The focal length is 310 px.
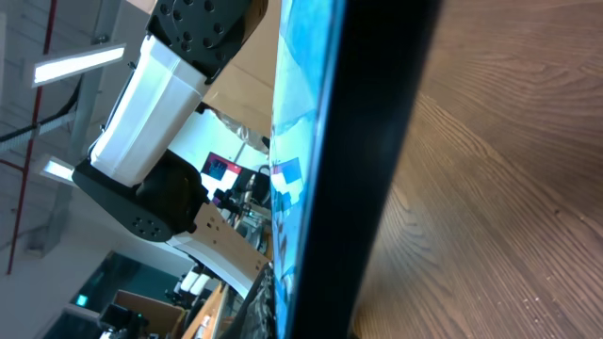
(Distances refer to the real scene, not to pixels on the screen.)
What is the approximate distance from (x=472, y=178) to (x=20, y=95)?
3669 millimetres

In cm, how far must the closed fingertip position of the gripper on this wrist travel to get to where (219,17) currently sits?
17.9

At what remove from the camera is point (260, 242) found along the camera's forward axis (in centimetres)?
222.9

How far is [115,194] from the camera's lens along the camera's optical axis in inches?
12.82

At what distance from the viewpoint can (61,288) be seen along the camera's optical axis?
3.593m

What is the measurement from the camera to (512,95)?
442 millimetres

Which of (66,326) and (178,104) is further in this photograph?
(66,326)

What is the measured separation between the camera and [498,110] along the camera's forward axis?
0.453 metres

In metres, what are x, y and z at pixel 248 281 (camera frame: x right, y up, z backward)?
(-0.073, -0.164, -0.442)

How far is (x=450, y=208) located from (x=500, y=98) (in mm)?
186

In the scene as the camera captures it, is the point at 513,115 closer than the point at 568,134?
No

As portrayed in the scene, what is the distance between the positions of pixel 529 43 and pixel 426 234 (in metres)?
0.329

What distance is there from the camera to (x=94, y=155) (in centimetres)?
31.1

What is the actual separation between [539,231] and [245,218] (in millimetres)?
2421

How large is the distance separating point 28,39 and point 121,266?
2705mm

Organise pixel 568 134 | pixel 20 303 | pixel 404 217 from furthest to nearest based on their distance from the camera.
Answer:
1. pixel 20 303
2. pixel 404 217
3. pixel 568 134

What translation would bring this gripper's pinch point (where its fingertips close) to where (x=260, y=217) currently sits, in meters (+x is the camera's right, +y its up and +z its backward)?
(-0.333, -0.400, -2.572)

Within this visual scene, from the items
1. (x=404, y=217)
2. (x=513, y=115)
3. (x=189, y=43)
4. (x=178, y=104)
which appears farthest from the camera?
(x=404, y=217)

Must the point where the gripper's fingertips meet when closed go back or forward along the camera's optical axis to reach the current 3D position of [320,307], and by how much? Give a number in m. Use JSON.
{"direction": "back", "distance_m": 0.039}

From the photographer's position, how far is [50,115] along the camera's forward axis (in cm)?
299.0

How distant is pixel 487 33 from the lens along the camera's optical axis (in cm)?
57.4

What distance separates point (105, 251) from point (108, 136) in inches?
173.47

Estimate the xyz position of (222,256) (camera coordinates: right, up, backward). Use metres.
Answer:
(-0.104, -0.121, -0.416)

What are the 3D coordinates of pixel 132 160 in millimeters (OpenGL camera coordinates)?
(-169, 8, -308)

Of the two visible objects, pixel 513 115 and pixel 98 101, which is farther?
pixel 98 101

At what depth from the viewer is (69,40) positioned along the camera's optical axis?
2.805m

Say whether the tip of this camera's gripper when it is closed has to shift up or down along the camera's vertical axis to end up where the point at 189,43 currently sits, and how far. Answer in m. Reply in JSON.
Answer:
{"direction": "up", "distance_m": 0.123}
